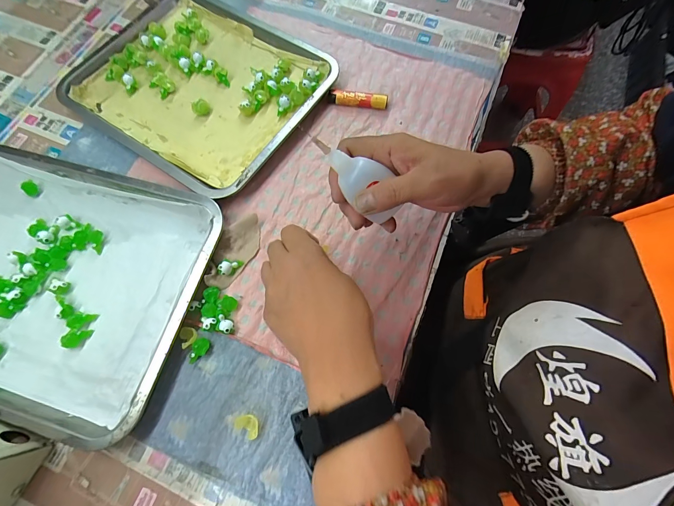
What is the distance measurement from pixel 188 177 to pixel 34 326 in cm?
22.5

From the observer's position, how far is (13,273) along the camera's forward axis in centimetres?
35.2

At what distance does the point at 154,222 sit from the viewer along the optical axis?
1.207ft

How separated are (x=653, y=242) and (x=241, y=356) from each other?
342 millimetres

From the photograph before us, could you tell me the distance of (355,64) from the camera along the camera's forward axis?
0.447 metres

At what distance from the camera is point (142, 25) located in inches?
18.29

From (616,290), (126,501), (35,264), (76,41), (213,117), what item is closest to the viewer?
(616,290)

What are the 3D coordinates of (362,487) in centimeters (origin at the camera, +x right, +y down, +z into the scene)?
(1.5, 13.3, 17.9)

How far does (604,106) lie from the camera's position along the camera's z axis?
1312mm

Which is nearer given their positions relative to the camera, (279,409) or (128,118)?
(279,409)

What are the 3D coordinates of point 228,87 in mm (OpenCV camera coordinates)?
(-152, -231, 439)

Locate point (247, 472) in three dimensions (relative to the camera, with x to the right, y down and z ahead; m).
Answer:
(-0.083, 0.201, 0.287)

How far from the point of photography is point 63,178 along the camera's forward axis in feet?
1.263

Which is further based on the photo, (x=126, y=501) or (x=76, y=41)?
(x=76, y=41)

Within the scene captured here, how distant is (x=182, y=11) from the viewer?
1.571ft

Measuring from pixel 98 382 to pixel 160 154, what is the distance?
264mm

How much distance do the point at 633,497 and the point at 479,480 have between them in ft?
0.623

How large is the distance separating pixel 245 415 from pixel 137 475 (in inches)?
4.35

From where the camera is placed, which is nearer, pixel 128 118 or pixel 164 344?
pixel 164 344

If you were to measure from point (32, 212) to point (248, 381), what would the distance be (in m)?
0.338

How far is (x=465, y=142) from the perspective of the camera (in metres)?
0.410

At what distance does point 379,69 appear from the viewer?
44.7 centimetres

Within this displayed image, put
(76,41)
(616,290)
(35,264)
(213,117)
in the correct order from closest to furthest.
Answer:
(616,290)
(35,264)
(213,117)
(76,41)
